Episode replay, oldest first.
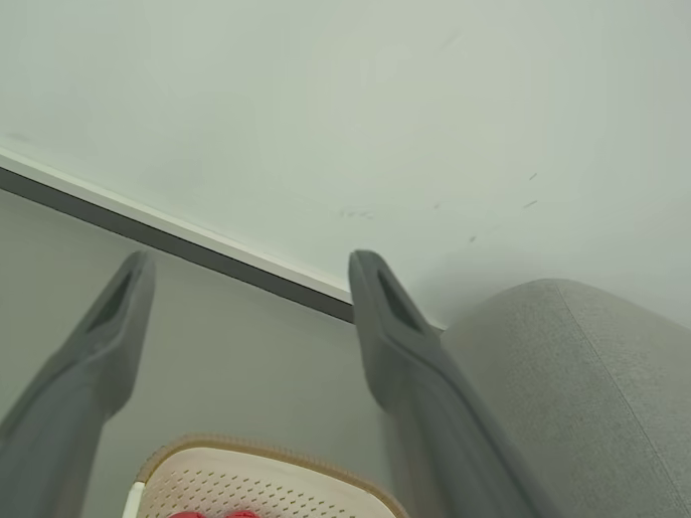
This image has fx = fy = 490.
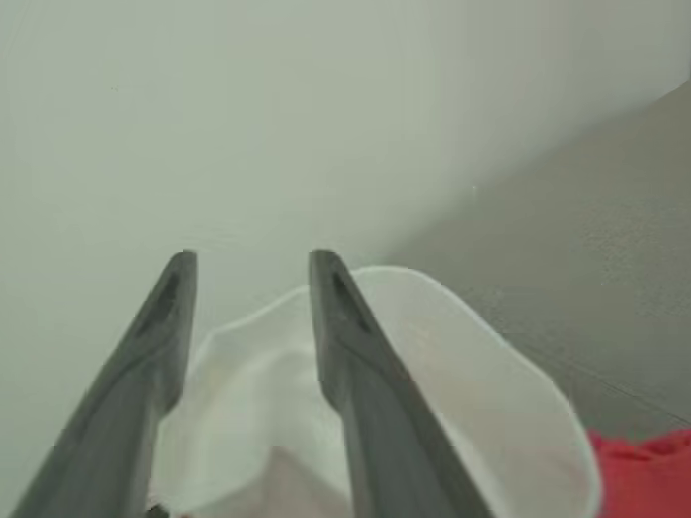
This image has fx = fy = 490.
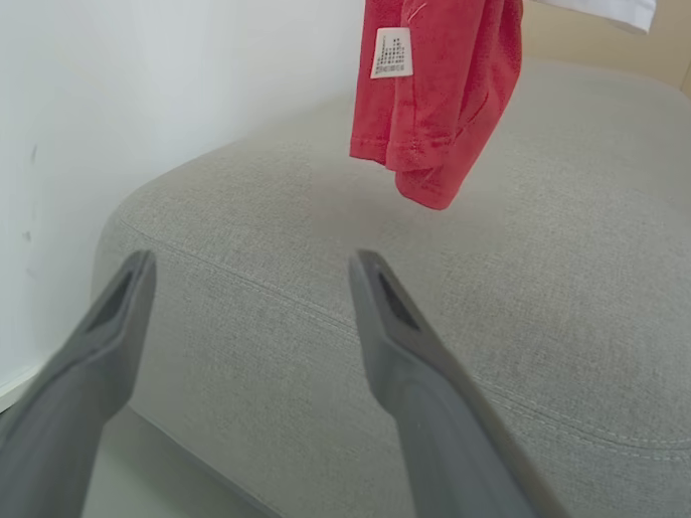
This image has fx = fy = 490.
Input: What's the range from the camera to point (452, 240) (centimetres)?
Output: about 42.2 cm
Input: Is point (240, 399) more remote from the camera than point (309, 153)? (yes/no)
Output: no
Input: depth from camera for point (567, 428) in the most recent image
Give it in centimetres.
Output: about 32.4 cm
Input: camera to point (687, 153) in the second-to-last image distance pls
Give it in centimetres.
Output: about 72.9 cm
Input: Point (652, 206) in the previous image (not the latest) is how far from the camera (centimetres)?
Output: about 63.6 cm
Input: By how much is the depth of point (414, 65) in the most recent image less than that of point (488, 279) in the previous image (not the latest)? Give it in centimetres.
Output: 23.4 cm
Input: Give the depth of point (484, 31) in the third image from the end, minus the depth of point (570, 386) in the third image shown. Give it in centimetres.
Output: 27.5 cm
